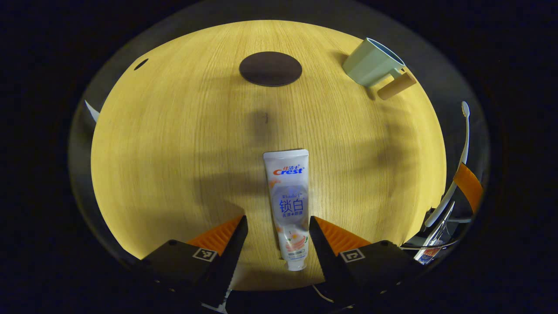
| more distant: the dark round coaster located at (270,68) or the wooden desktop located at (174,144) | The dark round coaster |
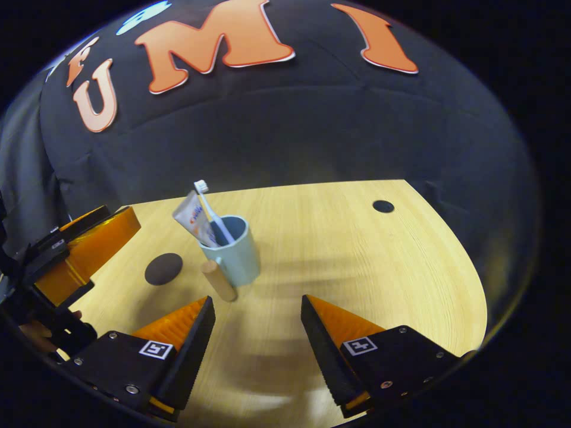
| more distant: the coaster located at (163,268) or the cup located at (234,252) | The coaster |
